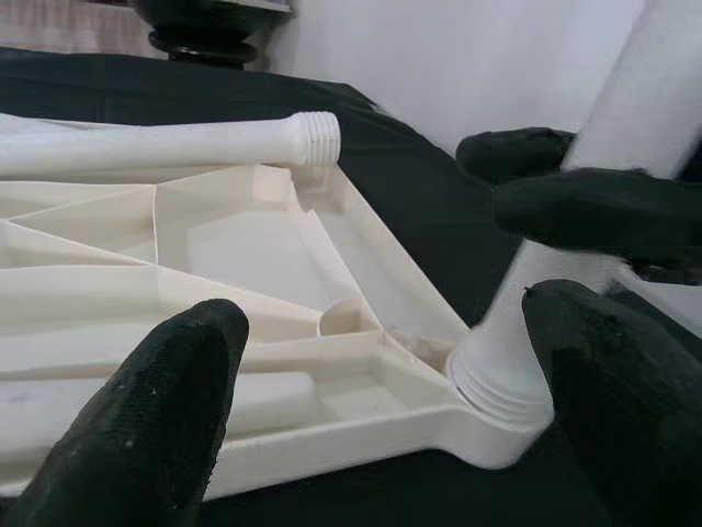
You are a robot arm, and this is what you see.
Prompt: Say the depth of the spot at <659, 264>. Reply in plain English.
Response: 14.7 cm or so.

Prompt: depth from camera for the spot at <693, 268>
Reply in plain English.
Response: About 14.6 cm.

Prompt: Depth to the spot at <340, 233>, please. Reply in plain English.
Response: About 37.5 cm.

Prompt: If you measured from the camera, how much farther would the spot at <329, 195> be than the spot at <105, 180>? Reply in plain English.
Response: Close to 8.4 cm.

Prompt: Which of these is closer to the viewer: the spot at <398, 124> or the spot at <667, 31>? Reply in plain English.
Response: the spot at <667, 31>

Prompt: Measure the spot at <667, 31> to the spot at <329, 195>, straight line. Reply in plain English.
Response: Straight line: 30.7 cm.

